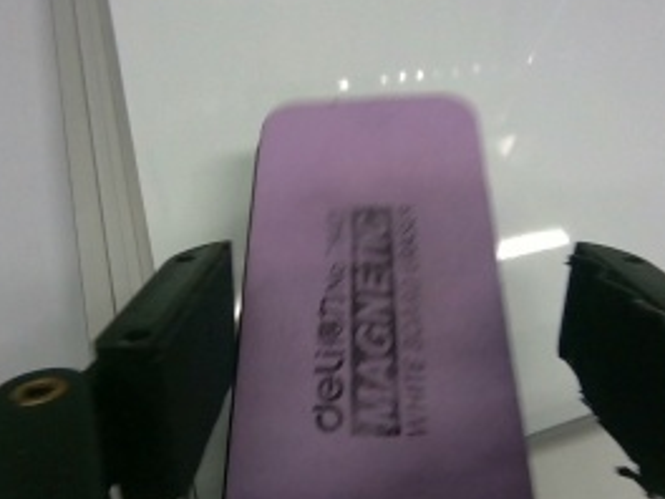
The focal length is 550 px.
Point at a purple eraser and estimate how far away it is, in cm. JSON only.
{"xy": [379, 459], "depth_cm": 8.5}
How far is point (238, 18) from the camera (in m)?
0.19
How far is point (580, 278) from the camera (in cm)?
9.4
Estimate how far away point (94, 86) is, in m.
0.17
